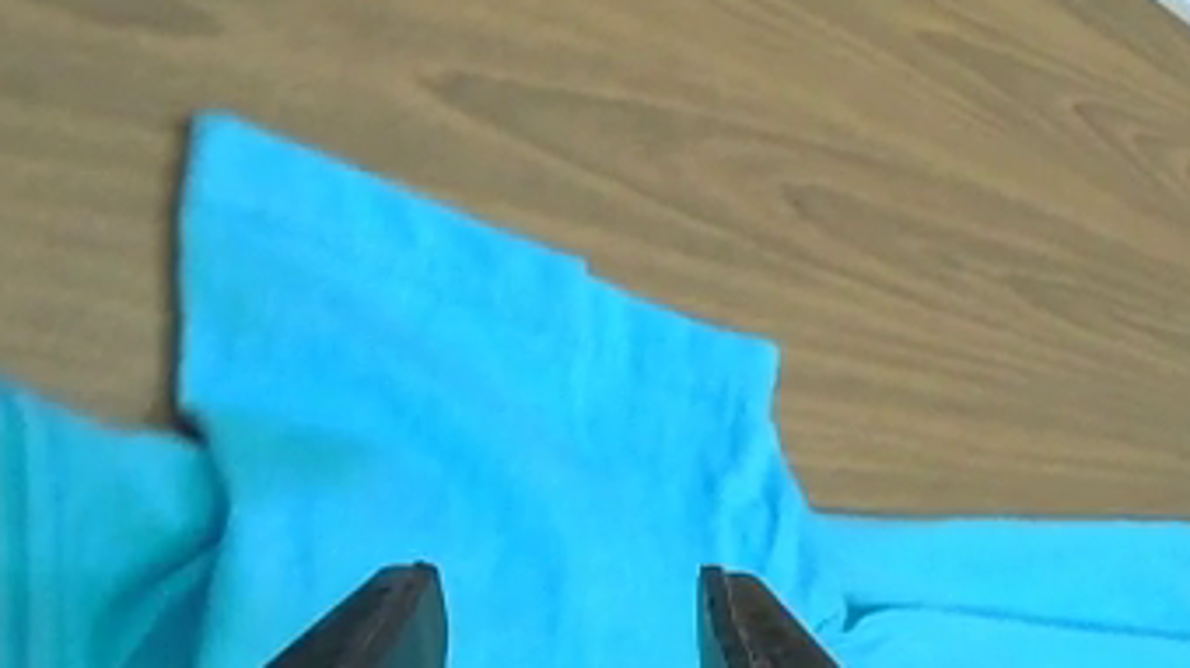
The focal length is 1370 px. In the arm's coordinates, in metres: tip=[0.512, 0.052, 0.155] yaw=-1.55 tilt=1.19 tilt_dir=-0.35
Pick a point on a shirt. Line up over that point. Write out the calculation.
Shirt: at (544, 459)
Going straight down, the gripper lands at: (141, 619)
Offset right in the picture ≈ 0.093 m
Offset up in the picture ≈ 0.037 m
Picture right, in the arm's axes = (cos(yaw), sin(yaw)) = (cos(-1.55), sin(-1.55)) = (0.021, -1.000)
Picture up, in the arm's axes = (-sin(yaw), cos(yaw)) = (1.000, 0.021)
Move = offset right × picture right + offset up × picture up = 0.093 × (0.021, -1.000) + 0.037 × (1.000, 0.021) = (0.039, -0.092) m
New position = tip + move = (0.512, 0.052) + (0.039, -0.092) = (0.551, -0.040) m
Distance to move = √(0.039² + (-0.092)²) = 0.100 m
Lined up to begin with (within 0.02 m)? 0.100 ≥ 0.02, so no
